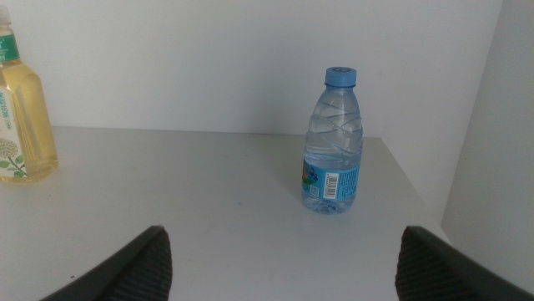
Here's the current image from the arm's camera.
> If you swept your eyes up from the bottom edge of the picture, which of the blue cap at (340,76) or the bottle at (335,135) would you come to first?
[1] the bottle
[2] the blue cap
[1]
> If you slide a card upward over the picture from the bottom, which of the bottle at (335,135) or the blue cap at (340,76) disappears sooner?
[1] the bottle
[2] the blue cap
[1]
